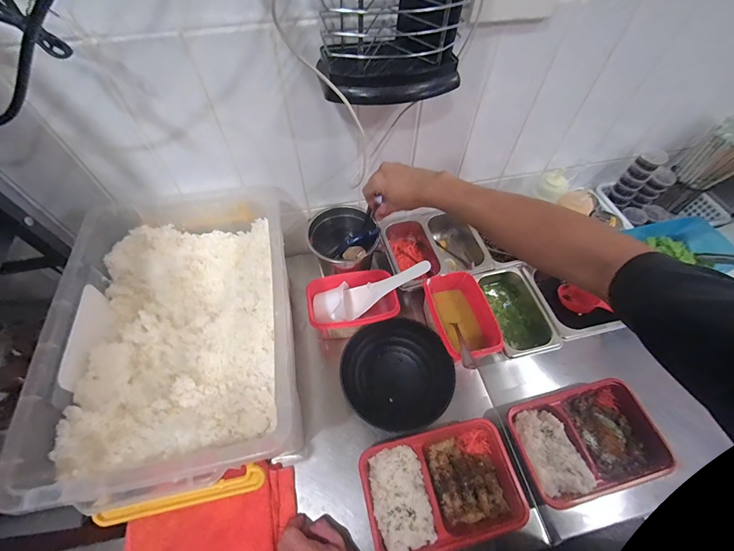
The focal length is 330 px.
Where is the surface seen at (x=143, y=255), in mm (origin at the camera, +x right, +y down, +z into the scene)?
(-361, -32, 526)

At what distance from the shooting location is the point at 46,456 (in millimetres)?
354

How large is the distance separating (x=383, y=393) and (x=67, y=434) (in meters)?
0.420

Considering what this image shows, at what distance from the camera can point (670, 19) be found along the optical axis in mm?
528

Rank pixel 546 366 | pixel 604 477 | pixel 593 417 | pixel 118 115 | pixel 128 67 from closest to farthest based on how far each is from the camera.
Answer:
1. pixel 128 67
2. pixel 118 115
3. pixel 604 477
4. pixel 593 417
5. pixel 546 366

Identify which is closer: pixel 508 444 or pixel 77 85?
pixel 77 85

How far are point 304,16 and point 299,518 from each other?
2.191 ft

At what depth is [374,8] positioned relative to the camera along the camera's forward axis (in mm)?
398

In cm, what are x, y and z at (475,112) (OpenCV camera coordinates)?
(18.4, -27.6, 55.4)

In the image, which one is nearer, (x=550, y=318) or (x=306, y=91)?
(x=306, y=91)

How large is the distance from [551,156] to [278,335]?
2.148 feet

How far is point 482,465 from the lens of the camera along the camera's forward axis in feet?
1.638

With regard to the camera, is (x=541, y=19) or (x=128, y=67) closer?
(x=128, y=67)

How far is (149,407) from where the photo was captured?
44.3 cm

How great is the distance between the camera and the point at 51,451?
14.16 inches

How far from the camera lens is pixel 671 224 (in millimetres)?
675

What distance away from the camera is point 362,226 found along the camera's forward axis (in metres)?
0.671

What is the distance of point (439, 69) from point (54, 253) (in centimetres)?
56.5

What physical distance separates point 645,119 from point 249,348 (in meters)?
1.023

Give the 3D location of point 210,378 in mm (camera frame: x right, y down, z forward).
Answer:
(-235, 154, 490)

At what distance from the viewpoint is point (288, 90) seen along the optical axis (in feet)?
1.484

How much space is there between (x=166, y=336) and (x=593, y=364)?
73.1cm

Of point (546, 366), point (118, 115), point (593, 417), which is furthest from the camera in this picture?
point (546, 366)
